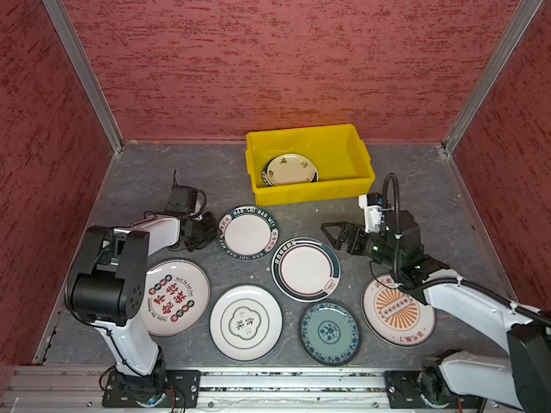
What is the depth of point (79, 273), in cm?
50.2
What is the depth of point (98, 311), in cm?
49.1
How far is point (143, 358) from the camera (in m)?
0.615
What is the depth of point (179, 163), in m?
1.196
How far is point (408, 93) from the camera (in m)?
1.122
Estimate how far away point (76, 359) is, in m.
0.791
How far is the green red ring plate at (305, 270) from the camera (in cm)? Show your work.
Edge pixels: (281, 246), (329, 294)
Real span ≈ 17.8 cm
Span in pixels = √((329 − 281)² + (294 − 246)²) = 68 px
Focal length ≈ 350 px
Depth = focal length × real span ÷ span in pixels = 350 × 17.8 ÷ 68 = 91.6 cm
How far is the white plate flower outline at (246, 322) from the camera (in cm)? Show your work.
Edge pixels: (209, 322), (283, 322)
Real span ≈ 17.8 cm
Span in pixels = 283 − 209 = 74 px
Depth = focal length × real span ÷ span in pixels = 350 × 17.8 ÷ 74 = 84.2 cm
